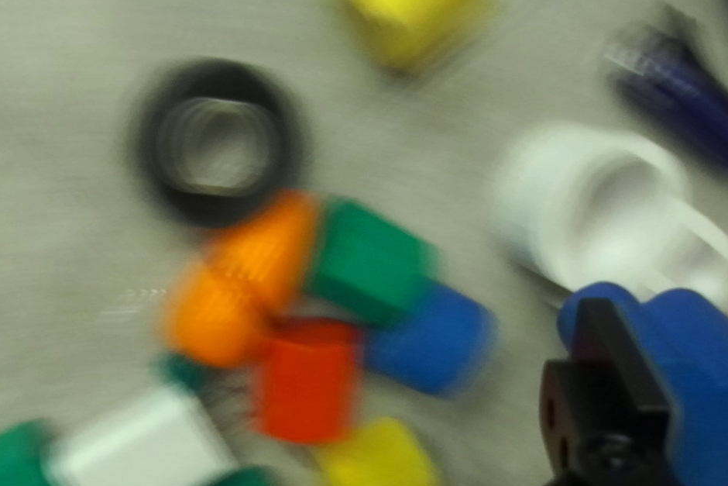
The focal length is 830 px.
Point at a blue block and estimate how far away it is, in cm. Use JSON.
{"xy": [428, 352], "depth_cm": 32.6}
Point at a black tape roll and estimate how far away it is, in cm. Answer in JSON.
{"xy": [217, 131], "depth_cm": 27.3}
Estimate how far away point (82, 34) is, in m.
0.275
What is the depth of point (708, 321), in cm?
16.4
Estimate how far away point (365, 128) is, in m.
0.320
